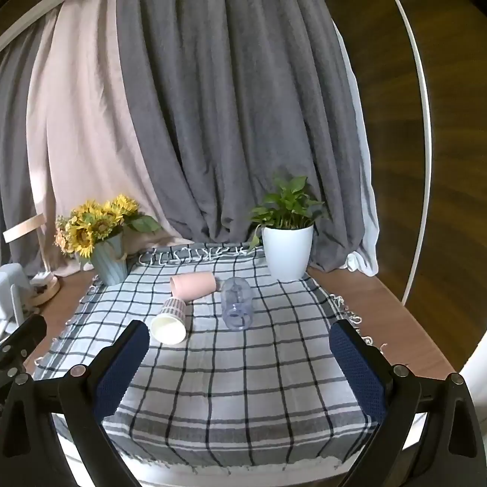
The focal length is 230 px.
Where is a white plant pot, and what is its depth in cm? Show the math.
Pixel: (286, 247)
Edge pixels: (265, 255), (310, 252)
Apparent span = √((310 − 265)² + (255 − 252)²) = 45 px
Actual span ≈ 12.2 cm
Depth = focal length × actual span ÷ apparent span = 230 × 12.2 ÷ 45 = 62.4 cm
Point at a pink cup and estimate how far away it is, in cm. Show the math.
Pixel: (190, 286)
Edge pixels: (171, 289), (216, 282)
Apparent span = √((216 − 171)² + (289 − 282)²) = 46 px
Actual span ≈ 11.6 cm
Depth = focal length × actual span ÷ apparent span = 230 × 11.6 ÷ 46 = 58.0 cm
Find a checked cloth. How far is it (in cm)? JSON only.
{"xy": [265, 394], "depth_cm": 32.1}
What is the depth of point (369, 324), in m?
0.435
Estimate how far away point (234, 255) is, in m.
0.776
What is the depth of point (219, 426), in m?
0.273
